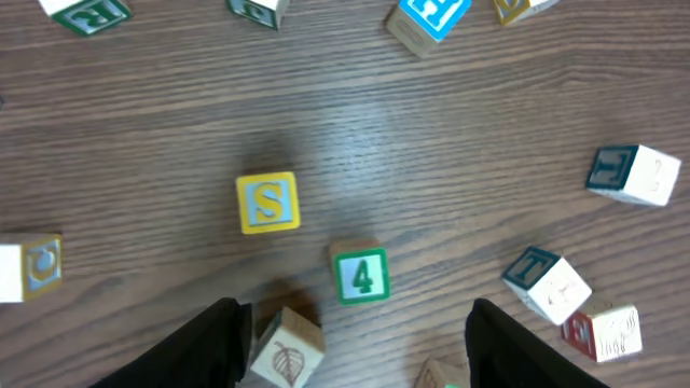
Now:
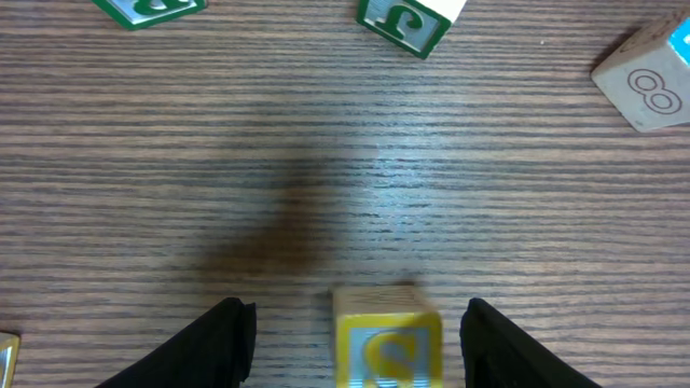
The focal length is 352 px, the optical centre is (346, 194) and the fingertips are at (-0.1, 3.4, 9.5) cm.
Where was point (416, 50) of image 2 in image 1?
[270, 25]
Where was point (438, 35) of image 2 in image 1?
[273, 17]
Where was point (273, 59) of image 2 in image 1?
[183, 44]
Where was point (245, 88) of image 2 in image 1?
[169, 65]
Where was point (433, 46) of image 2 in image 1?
[277, 23]
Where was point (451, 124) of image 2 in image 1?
[302, 69]
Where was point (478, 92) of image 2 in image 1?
[316, 46]
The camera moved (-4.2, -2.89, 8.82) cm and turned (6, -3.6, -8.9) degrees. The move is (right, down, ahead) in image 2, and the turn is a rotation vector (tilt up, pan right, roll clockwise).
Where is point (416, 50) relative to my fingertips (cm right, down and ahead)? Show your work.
Match in image 1: (270, 25)
Lens distortion: small
With the camera's turn undone = (270, 25) rotated by (-6, 3.6, 8.9) degrees = (318, 62)
Shift in x = 318 - 416 = -98 px
Pixels from centre = 318 - 346 = -28 px
Depth = (focal length · move right - pixels from centre · move ahead) / shift = (352 · (-4.2) - (-28) · 8.82) / (-98) = (-1478.4 - (-246.96)) / (-98) = -1231.44 / (-98) = 12.6 cm
Right of the camera = (x - centre x) · depth / focal length = (416 - 346) · 12.6 / 352 = 2.5 cm
Down from the camera = (y - centre y) · depth / focal length = (50 - 194) · 12.6 / 352 = -5.2 cm
Offset = (right, down, depth) - fingertips = (2.5, -5.2, 12.6) - (-0.1, 3.4, 9.5) = (2.6, -8.6, 3.1) cm
Is that point where the fingertips would close? no
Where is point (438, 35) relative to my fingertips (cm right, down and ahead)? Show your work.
Match in image 1: (273, 17)
Lens distortion: small
With the camera's turn undone = (273, 17) rotated by (-6, 3.6, 8.9) degrees = (322, 55)
Shift in x = 322 - 438 = -116 px
Pixels from centre = 322 - 346 = -24 px
Depth = (focal length · move right - pixels from centre · move ahead) / shift = (352 · (-4.2) - (-24) · 8.82) / (-116) = (-1478.4 - (-211.68)) / (-116) = -1266.72 / (-116) = 10.9 cm
Right of the camera = (x - centre x) · depth / focal length = (438 - 346) · 10.9 / 352 = 2.8 cm
Down from the camera = (y - centre y) · depth / focal length = (35 - 194) · 10.9 / 352 = -4.9 cm
Offset = (right, down, depth) - fingertips = (2.8, -4.9, 10.9) - (-0.1, 3.4, 9.5) = (2.9, -8.3, 1.4) cm
Is that point where the fingertips would close? no
